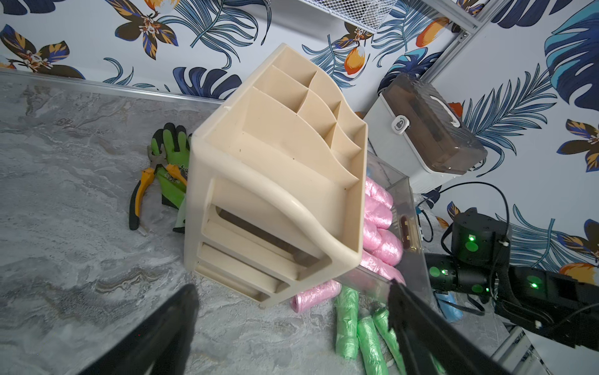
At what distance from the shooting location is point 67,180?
33.5 cm

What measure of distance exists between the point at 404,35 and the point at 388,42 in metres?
0.05

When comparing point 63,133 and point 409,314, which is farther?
point 63,133

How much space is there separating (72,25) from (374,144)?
81.2 cm

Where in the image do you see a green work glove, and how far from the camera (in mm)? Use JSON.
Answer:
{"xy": [172, 152], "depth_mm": 420}

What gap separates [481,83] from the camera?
0.65 m

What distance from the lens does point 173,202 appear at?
375 millimetres

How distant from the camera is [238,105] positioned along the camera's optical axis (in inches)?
6.83

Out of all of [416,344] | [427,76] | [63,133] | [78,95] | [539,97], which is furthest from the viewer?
[427,76]

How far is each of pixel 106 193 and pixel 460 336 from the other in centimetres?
46.2

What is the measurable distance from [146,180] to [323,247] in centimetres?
35.0

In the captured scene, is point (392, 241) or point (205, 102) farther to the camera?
point (205, 102)

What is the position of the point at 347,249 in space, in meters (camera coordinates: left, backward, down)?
(-0.043, -0.171, 0.055)

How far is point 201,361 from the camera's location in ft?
0.94

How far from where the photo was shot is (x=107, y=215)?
33.2cm

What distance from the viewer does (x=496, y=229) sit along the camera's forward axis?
0.33m

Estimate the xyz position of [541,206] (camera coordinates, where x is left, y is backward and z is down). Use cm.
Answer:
(-65.1, -55.1, 7.3)

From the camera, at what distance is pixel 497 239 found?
1.047 feet
